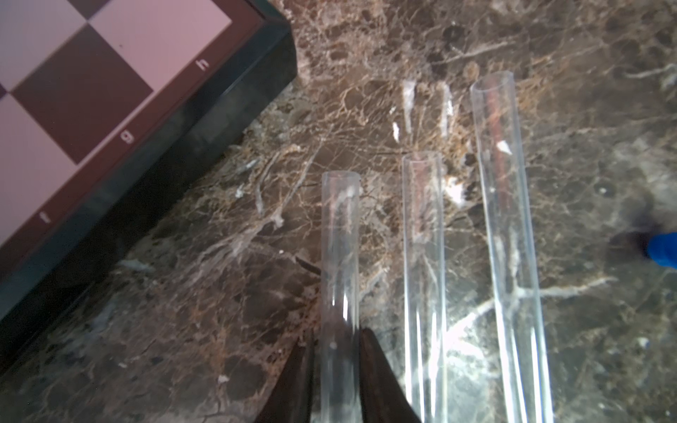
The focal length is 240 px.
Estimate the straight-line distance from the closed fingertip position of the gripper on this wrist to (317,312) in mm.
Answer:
12

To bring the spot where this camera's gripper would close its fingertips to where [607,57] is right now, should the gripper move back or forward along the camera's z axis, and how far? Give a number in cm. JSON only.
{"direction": "forward", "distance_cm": 1.8}

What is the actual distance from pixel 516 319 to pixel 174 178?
149mm

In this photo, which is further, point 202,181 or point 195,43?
point 202,181

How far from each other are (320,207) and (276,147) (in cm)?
3.2

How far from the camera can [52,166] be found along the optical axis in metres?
0.073

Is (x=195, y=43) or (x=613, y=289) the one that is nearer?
(x=195, y=43)

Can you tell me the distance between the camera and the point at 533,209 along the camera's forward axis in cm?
10.5

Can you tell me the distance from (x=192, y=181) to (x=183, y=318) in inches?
2.09

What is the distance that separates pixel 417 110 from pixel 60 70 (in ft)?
0.426

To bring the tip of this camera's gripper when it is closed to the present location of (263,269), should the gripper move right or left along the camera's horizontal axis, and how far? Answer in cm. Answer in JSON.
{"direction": "left", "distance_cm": 2.9}

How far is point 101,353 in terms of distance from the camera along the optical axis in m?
0.095

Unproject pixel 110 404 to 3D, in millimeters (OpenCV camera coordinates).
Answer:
(-88, 74, 94)

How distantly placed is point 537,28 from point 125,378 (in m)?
0.232

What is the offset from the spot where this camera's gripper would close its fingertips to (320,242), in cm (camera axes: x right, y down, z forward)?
(-0.5, -3.6, 0.6)

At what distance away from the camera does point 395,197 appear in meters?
0.104

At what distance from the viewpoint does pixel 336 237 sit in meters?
0.100

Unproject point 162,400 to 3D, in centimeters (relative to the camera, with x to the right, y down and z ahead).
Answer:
(-6.8, 7.3, 9.4)

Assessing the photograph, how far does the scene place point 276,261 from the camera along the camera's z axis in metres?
0.100

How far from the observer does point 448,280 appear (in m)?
0.102

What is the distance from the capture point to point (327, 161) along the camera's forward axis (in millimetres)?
105

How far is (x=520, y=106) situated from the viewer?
11.0 centimetres

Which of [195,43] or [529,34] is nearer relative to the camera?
[195,43]

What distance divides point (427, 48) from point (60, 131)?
0.143 meters

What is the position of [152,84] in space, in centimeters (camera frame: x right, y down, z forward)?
(-5.8, -3.6, 7.6)
